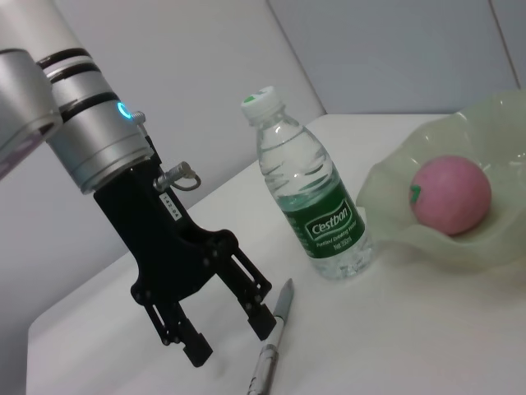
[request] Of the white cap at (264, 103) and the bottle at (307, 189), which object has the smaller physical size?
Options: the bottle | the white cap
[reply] the white cap
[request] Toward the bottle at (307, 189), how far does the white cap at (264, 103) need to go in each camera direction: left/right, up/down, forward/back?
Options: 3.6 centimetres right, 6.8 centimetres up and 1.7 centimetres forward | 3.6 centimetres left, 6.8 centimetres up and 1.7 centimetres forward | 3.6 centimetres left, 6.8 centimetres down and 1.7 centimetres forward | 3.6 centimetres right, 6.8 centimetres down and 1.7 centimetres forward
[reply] 3.6 centimetres right, 6.8 centimetres down and 1.7 centimetres forward
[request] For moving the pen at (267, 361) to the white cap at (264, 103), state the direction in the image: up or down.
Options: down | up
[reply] up
